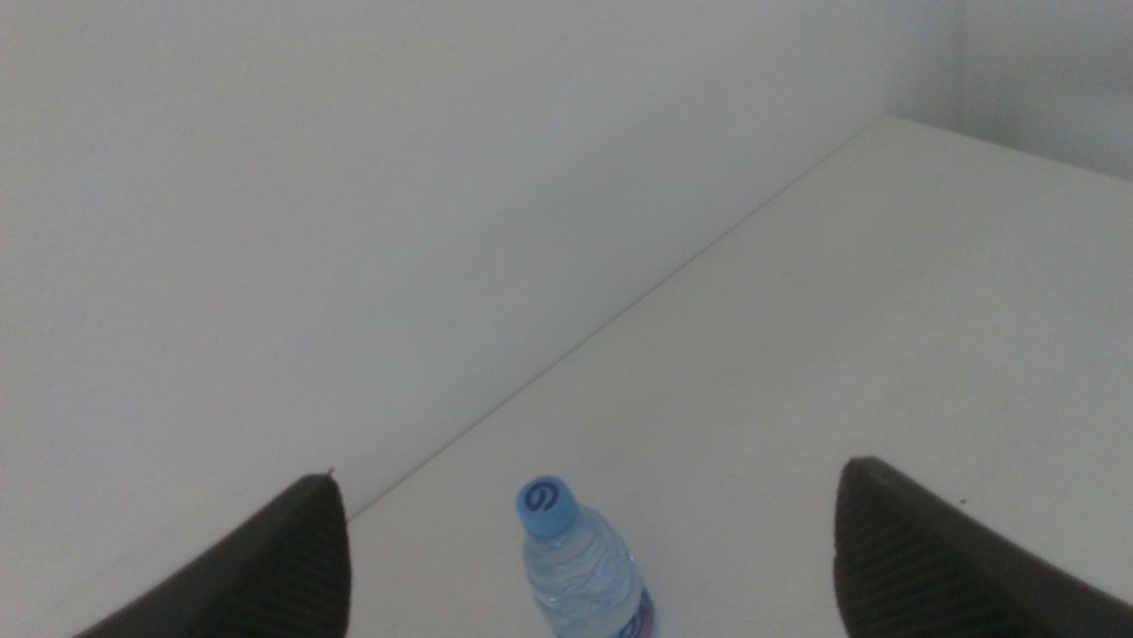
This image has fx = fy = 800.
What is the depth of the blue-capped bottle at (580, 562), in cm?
46.7
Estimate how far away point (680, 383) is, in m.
0.689
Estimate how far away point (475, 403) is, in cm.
72.3
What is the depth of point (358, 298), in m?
0.602
